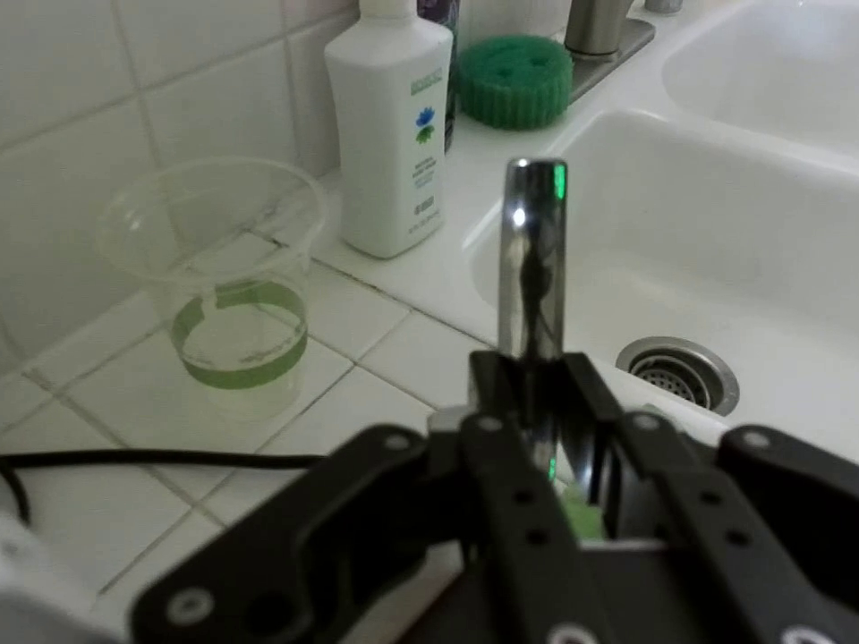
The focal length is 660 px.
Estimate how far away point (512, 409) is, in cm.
13.7
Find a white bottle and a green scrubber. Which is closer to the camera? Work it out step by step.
White bottle: at (388, 56), depth ≈ 34.8 cm
Green scrubber: at (515, 68), depth ≈ 56.6 cm
Depths: 34.8 < 56.6
Closer to the camera: white bottle
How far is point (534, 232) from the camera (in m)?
0.162
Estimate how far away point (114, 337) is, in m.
0.379
